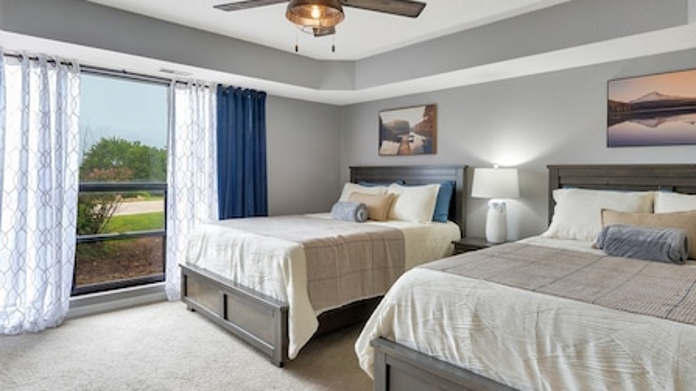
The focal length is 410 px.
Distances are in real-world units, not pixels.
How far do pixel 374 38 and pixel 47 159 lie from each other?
9.69 ft

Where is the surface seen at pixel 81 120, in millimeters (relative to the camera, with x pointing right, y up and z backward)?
(-2411, 686, -3800)

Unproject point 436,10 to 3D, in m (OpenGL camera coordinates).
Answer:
(0.68, 1.41, -3.05)

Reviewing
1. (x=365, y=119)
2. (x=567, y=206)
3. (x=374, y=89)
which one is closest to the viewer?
(x=567, y=206)

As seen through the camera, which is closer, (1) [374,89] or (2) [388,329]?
(2) [388,329]

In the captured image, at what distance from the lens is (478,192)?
148 inches

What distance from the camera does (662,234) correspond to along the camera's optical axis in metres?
2.34

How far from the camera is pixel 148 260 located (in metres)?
4.30

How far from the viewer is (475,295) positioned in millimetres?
1805

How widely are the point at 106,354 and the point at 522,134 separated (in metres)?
3.85

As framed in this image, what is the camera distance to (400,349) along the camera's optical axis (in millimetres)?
2031

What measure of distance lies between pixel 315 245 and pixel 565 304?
1.75 meters

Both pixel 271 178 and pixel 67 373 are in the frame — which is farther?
pixel 271 178

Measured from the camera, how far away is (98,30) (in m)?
3.14

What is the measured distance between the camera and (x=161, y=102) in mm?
4238

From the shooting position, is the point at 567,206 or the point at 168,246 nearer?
the point at 567,206

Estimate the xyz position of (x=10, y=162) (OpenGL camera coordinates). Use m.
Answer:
(-2.65, 0.26, -3.33)

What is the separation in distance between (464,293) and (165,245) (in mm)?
3386

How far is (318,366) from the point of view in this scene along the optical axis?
2.80 meters

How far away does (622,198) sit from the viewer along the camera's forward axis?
2920 millimetres

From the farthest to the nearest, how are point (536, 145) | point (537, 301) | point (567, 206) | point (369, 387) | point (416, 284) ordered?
point (536, 145) > point (567, 206) > point (369, 387) > point (416, 284) > point (537, 301)

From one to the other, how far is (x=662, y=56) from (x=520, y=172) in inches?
55.0

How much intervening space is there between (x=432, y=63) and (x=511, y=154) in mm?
1170
